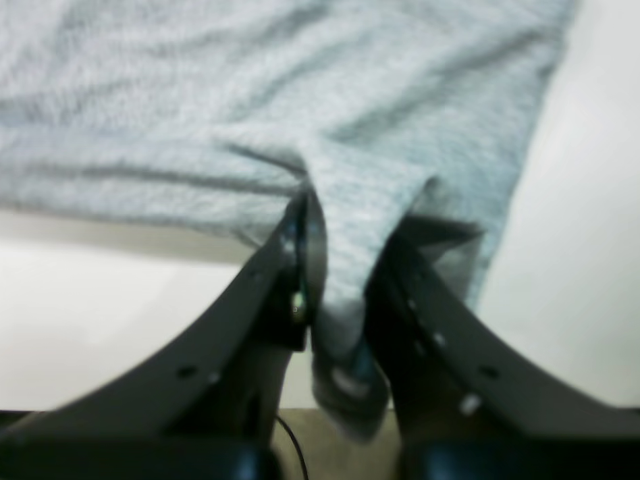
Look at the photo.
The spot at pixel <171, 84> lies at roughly 150 mm from the camera.
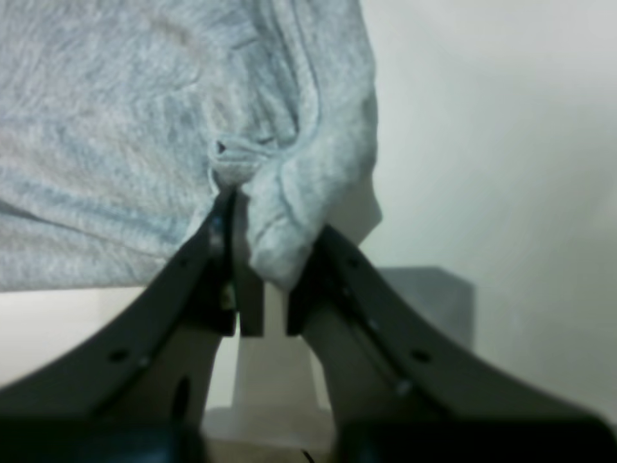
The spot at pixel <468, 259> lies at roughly 117 mm from the camera.
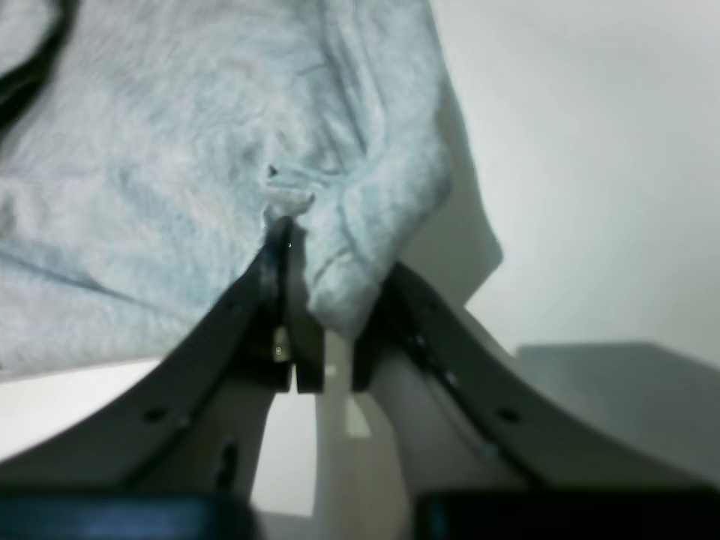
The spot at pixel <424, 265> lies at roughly 116 mm from the camera.
